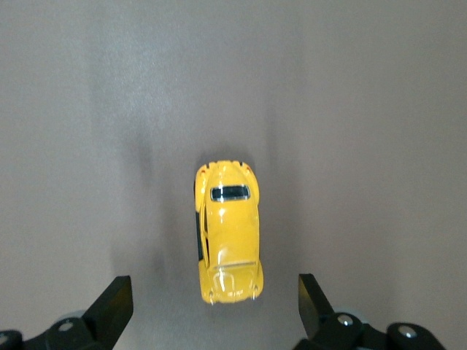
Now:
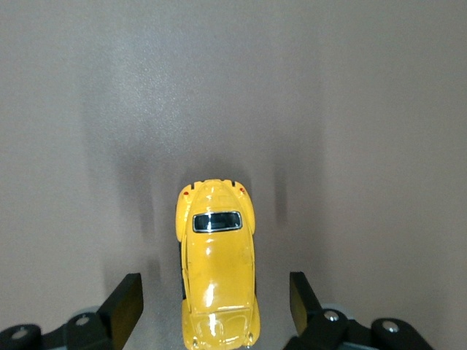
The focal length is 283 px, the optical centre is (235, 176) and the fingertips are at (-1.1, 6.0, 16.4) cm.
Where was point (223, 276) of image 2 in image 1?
[234, 237]
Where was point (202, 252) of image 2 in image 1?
[217, 217]
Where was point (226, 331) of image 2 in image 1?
[236, 284]
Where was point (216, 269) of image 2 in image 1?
[228, 231]
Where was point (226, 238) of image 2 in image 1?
[237, 206]
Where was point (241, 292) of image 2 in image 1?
[249, 250]
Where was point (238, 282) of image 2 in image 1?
[247, 242]
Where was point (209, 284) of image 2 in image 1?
[223, 243]
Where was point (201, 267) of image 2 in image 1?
[216, 229]
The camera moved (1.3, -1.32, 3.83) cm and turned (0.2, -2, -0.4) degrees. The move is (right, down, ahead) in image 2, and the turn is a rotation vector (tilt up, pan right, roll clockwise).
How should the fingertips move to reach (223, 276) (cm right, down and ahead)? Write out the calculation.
Same point in image 1: (234, 237)
Lens distortion: small
Without the rotation = (234, 237) rotated by (-0.2, 2, 0.4) degrees = (243, 238)
Parallax in y = 238 - 276 = -38 px
Pixels from centre = 238 - 176 = 62 px
Depth = (focal length * move down - pixels from centre * move ahead) / parallax = (283 * (-1.32) - 62 * 3.83) / (-38) = (-373.56 - 237.46) / (-38) = -611.02 / (-38) = 16.1 cm
Right of the camera = (x - centre x) * depth / focal length = (223 - 235) * 16.1 / 283 = -0.7 cm
Down from the camera = (y - centre y) * depth / focal length = (276 - 176) * 16.1 / 283 = 5.7 cm
Offset = (right, down, depth) - fingertips = (-0.7, 5.7, 16.1) - (-1.1, 6.0, 16.4) = (0.4, -0.3, -0.3) cm
Between the fingers? yes
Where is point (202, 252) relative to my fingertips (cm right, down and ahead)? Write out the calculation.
Same point in image 1: (217, 217)
Lens distortion: small
Without the rotation = (217, 217) rotated by (-0.2, 2, 0.4) degrees = (227, 218)
Parallax in y = 218 - 252 = -34 px
Pixels from centre = 218 - 176 = 42 px
Depth = (focal length * move down - pixels from centre * move ahead) / parallax = (283 * (-1.32) - 42 * 3.83) / (-34) = (-373.56 - 160.86) / (-34) = -534.42 / (-34) = 15.7 cm
Right of the camera = (x - centre x) * depth / focal length = (202 - 235) * 15.7 / 283 = -1.8 cm
Down from the camera = (y - centre y) * depth / focal length = (252 - 176) * 15.7 / 283 = 4.2 cm
Offset = (right, down, depth) - fingertips = (-1.8, 4.2, 15.7) - (-1.1, 6.0, 16.4) = (-0.7, -1.8, -0.7) cm
Between the fingers? maybe
